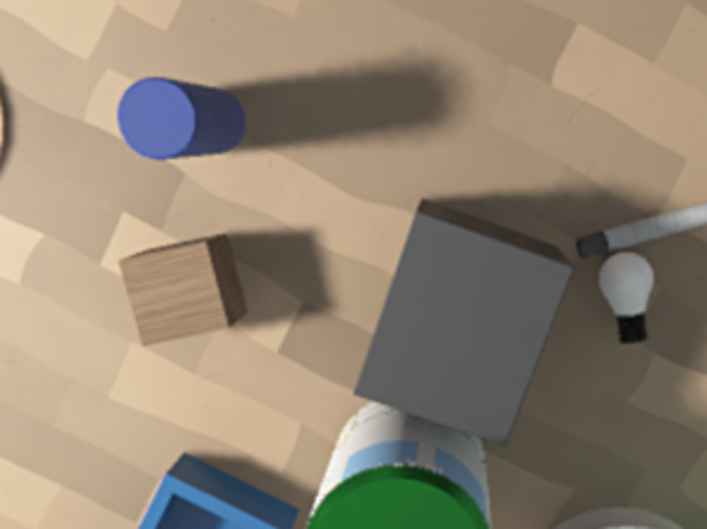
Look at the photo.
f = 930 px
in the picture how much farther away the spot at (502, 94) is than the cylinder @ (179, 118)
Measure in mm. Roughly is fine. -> Around 69 mm.
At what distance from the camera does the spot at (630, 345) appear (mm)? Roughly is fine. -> Around 440 mm.
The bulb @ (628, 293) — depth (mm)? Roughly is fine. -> Around 413 mm.
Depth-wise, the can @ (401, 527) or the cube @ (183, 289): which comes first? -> The can.
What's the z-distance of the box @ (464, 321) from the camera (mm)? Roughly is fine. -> Around 375 mm.
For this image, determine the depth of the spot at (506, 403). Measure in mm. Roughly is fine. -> Around 378 mm.
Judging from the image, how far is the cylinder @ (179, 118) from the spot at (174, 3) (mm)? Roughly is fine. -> Around 102 mm.
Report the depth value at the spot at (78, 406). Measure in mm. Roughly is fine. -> Around 473 mm.
